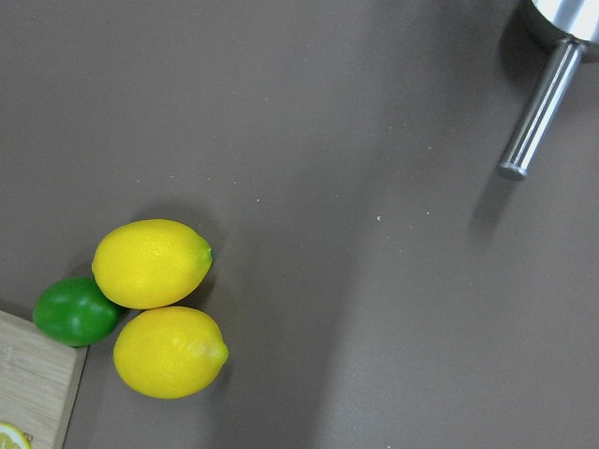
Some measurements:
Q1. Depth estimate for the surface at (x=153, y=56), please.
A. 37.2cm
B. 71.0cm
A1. A. 37.2cm

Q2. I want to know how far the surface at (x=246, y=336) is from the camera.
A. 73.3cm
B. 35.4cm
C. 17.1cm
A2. B. 35.4cm

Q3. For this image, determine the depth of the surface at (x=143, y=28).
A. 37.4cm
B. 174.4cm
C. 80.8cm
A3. A. 37.4cm

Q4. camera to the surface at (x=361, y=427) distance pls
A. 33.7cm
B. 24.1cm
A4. A. 33.7cm

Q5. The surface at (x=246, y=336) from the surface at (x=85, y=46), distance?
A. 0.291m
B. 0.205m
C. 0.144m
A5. A. 0.291m

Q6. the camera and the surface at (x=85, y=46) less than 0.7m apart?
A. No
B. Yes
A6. B. Yes

